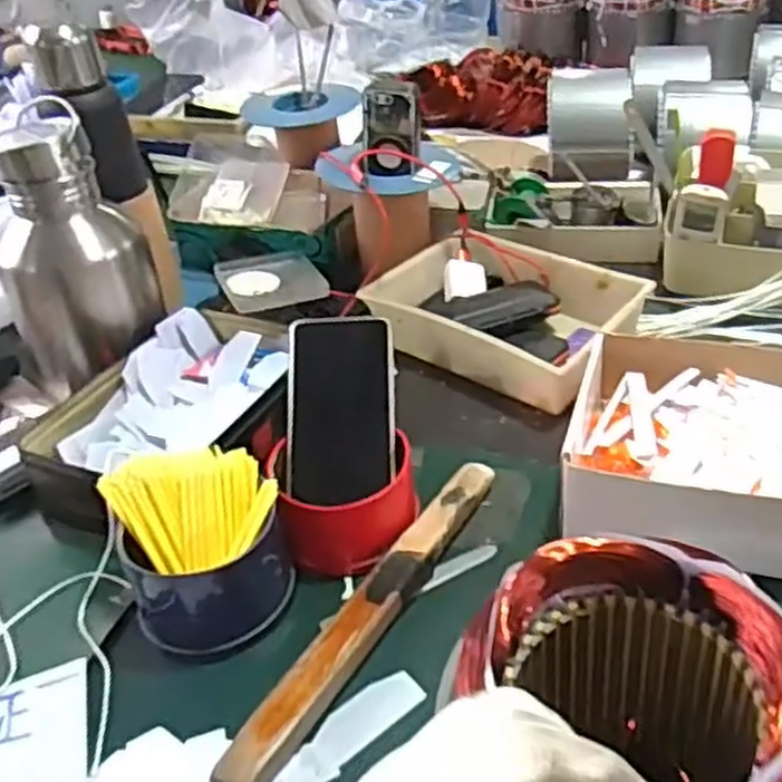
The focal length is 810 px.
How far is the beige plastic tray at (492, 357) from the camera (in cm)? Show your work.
Edges: (359, 291), (583, 379)
Physical size ≈ 23.6 cm
Size in pixels = √((583 - 359)² + (379 - 291)²) = 241 px
Depth = focal length × physical size / size in pixels = 810 × 23.6 / 241 = 79.3 cm
